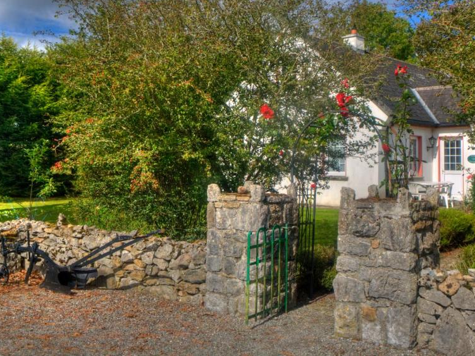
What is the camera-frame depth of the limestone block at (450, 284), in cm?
517.6
